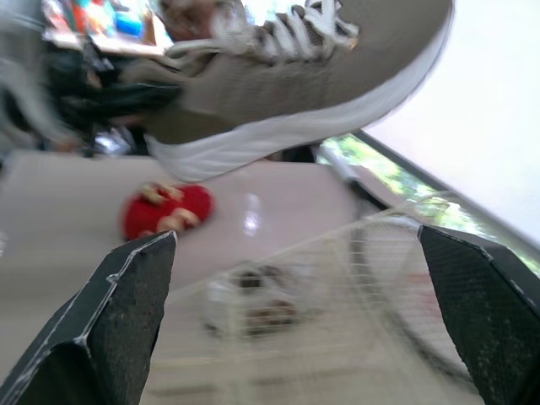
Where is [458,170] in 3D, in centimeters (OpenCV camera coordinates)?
(41.7, -7.1, 71.9)

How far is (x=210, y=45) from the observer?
0.260 metres

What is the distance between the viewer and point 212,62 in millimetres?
264

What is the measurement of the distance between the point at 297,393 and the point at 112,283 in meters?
0.303

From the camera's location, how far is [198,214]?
0.488m

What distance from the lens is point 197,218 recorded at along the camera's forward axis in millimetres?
485

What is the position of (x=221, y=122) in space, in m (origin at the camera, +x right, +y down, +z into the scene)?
(-0.040, -0.067, 0.277)

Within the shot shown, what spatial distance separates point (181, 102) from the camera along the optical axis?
0.903 ft

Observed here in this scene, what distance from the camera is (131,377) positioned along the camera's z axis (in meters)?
0.069

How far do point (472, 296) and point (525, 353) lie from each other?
0.053ft

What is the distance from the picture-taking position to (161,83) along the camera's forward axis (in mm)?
271

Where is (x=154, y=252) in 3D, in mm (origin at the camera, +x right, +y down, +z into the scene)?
(-30, 13, 87)

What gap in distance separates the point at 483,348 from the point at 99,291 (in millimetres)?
82

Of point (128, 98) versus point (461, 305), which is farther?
point (128, 98)

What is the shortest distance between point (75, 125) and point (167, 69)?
0.090 meters

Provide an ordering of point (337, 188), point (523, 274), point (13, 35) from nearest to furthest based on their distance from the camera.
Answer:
point (523, 274)
point (13, 35)
point (337, 188)

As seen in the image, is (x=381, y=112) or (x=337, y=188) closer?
(x=381, y=112)

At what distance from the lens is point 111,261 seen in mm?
74

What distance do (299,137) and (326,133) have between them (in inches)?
0.89

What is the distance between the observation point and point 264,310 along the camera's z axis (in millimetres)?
332

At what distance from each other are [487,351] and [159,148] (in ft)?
0.920

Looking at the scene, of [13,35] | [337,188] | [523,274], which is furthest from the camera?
[337,188]
